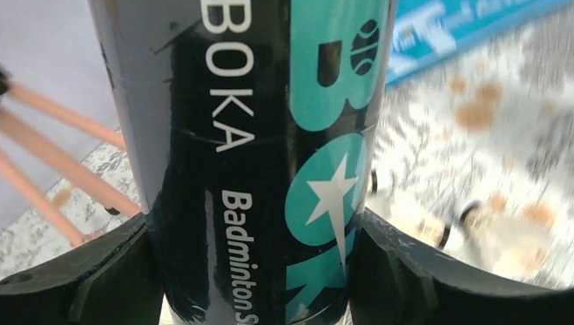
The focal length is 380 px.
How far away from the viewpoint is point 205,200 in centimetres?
8.0

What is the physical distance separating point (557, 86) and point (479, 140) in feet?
0.387

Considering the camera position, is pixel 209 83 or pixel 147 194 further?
pixel 147 194

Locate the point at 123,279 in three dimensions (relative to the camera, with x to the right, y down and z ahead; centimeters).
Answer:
(-3.8, 2.7, 8.4)

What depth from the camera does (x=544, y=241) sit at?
0.384 meters

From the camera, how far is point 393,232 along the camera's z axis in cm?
10.9

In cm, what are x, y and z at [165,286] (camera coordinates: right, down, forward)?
(-3.6, 3.6, 10.8)

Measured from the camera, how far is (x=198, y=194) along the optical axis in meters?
0.079

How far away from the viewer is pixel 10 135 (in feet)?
1.000

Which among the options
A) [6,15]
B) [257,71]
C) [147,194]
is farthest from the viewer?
[6,15]

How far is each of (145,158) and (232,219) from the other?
0.023 meters

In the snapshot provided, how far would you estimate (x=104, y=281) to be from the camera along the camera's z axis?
0.246ft

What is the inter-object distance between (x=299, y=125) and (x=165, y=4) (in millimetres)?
32

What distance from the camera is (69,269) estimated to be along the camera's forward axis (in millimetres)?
75

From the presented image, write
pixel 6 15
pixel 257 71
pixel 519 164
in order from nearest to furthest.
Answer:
pixel 257 71
pixel 519 164
pixel 6 15

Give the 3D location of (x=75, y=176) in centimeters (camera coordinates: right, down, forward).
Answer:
(-21.7, 1.4, 37.1)

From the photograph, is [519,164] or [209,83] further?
[519,164]

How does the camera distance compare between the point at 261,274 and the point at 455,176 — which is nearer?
the point at 261,274

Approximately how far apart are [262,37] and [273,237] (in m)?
0.044

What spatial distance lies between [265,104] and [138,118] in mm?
27

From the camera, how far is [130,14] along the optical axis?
6.3 centimetres

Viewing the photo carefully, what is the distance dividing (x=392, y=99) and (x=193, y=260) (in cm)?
48.4

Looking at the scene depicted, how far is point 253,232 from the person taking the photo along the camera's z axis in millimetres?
83
